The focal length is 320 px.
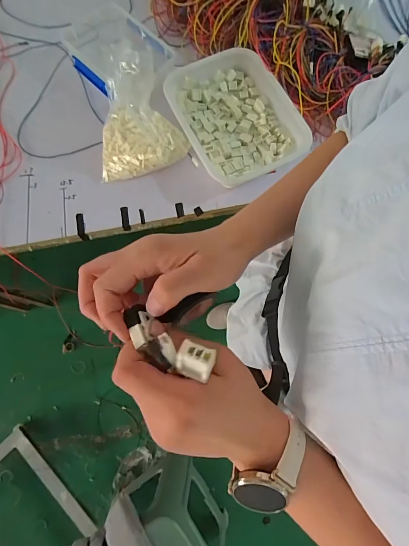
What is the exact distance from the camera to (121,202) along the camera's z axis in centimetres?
72.0

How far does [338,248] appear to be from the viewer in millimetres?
224

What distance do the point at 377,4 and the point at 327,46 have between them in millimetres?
173

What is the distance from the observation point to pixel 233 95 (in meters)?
0.736

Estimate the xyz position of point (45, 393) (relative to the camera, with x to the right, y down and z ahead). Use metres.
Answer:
(-0.645, 0.490, 1.352)

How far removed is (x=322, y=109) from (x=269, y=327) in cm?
62.7

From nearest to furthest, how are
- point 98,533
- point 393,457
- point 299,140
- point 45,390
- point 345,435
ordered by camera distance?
point 393,457 → point 345,435 → point 299,140 → point 98,533 → point 45,390

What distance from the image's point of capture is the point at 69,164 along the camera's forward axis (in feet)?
2.437

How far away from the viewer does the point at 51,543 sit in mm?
1137

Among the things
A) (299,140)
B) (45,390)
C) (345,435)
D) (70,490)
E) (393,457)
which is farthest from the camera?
(45,390)

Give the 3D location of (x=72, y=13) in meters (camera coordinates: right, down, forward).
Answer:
(-0.334, -0.663, 0.807)

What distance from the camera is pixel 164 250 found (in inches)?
9.08

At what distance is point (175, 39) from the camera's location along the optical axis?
32.17 inches

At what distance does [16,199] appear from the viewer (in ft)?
2.363

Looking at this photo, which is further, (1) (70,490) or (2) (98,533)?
(1) (70,490)

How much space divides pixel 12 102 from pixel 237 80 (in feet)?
1.828

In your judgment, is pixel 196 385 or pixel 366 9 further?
pixel 366 9

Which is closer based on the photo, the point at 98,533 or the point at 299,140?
the point at 299,140

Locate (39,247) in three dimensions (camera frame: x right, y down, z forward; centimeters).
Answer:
(-36.0, -5.9, 71.2)

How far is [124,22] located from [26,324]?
1.181m

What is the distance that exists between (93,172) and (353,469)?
720 millimetres

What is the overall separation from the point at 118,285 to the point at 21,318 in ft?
4.510

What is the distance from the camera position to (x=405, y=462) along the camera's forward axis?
7.10 inches
